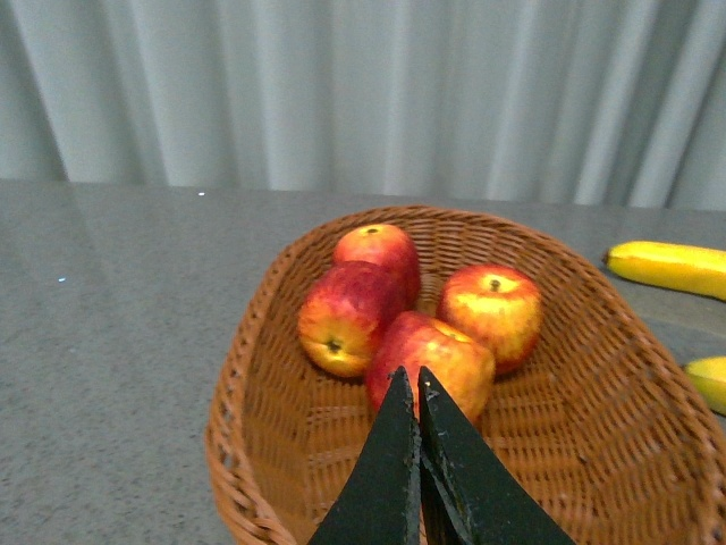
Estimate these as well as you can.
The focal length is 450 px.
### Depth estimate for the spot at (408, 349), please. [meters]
Depth: 0.231 m.

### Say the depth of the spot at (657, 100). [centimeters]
The camera is 56.0 cm from the spot at (657, 100).

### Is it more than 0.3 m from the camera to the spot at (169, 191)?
yes

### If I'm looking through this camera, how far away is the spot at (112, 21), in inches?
That's 22.7 in.

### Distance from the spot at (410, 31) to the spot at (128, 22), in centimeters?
Straight line: 34.8 cm.

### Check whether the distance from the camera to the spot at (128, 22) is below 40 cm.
no

